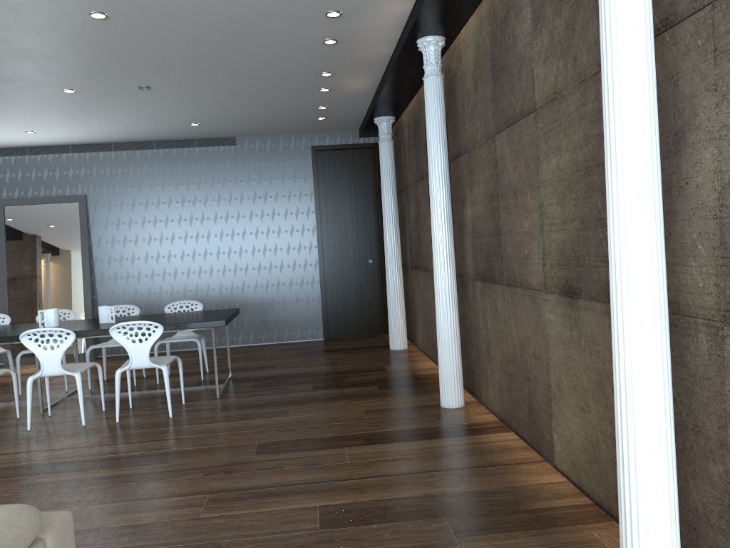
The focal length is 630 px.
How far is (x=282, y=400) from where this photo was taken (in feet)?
18.4

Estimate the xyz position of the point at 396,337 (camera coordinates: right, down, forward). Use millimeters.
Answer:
(388, 790, 7912)

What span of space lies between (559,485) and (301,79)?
4.51 meters

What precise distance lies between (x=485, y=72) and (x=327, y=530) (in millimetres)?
3094

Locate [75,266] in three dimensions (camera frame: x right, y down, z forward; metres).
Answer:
(-4.01, -0.10, 8.77)

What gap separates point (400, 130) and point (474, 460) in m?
5.27

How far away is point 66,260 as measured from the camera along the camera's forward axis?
8.76 m

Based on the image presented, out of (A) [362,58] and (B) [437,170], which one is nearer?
(B) [437,170]

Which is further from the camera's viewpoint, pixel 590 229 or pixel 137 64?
pixel 137 64

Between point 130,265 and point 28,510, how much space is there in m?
7.71

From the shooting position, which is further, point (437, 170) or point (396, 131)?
point (396, 131)

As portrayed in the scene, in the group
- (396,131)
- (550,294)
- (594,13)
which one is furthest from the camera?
(396,131)

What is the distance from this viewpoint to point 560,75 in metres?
3.12

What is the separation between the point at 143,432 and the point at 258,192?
4.84 meters

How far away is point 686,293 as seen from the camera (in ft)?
7.23

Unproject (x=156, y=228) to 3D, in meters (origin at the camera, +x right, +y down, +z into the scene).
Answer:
(-2.95, -0.64, 8.95)

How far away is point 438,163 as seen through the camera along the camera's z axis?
492 centimetres

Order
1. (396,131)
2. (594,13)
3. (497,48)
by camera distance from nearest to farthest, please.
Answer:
(594,13) < (497,48) < (396,131)

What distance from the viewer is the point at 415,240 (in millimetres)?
7579

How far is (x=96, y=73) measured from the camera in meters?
5.59

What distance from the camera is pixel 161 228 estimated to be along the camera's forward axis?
8.96 m

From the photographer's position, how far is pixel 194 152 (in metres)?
8.96

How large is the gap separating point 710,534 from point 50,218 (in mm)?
8786
